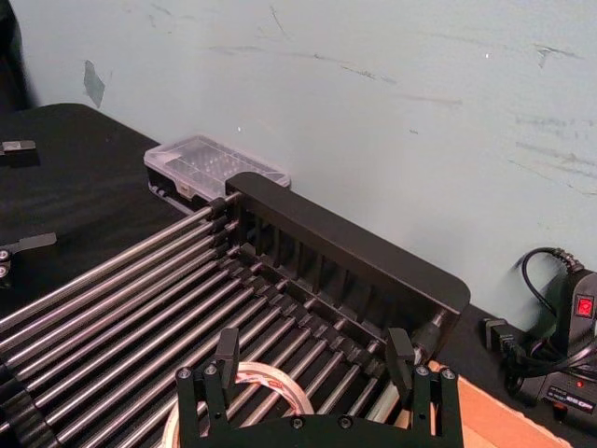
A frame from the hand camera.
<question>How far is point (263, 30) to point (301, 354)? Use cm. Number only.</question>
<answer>30</answer>
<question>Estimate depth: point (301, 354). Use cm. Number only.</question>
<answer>29</answer>
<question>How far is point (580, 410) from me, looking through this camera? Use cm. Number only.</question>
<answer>25</answer>
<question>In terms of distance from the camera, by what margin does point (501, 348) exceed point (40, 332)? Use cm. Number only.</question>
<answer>5</answer>
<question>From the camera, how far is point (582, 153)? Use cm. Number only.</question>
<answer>24</answer>
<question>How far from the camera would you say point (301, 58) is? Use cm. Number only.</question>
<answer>34</answer>
